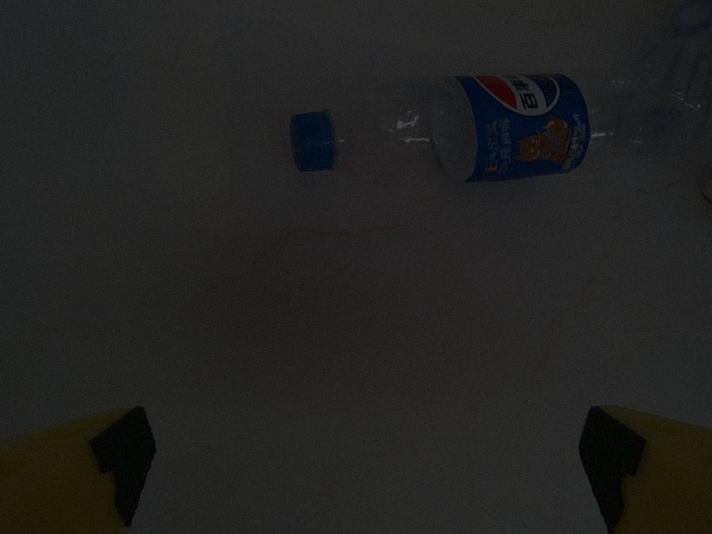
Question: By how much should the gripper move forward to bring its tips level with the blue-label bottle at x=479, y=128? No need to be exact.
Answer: 17 centimetres

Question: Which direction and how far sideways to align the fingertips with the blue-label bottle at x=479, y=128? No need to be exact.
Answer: right 6 centimetres

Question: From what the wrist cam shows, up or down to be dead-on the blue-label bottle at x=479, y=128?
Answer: up

